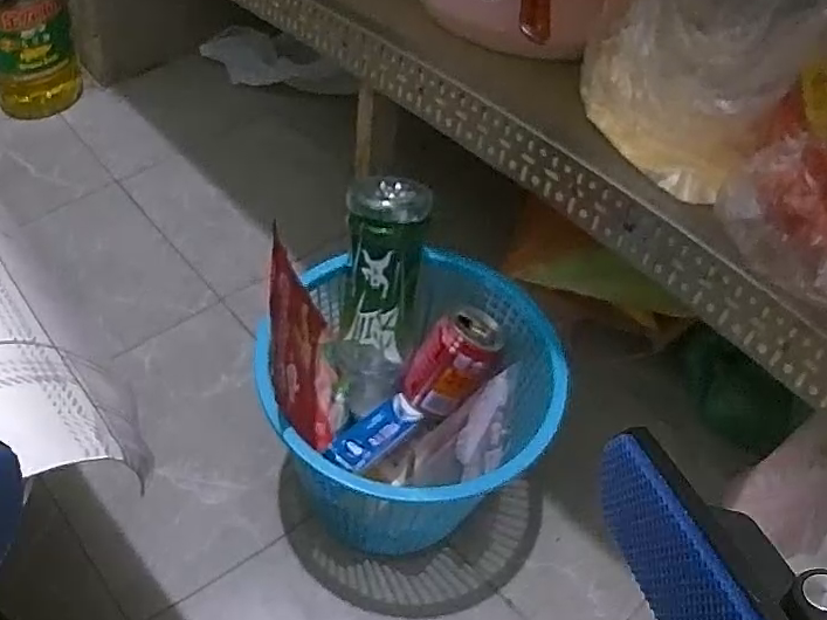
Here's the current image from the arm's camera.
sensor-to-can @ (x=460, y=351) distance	60.6 cm
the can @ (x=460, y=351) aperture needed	6.5 cm
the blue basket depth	55.5 cm
